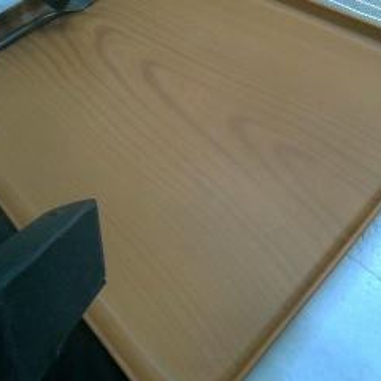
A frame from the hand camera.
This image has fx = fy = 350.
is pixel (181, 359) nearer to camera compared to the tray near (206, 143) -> yep
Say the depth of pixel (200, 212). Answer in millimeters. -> 202
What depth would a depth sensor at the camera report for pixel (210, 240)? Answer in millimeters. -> 192
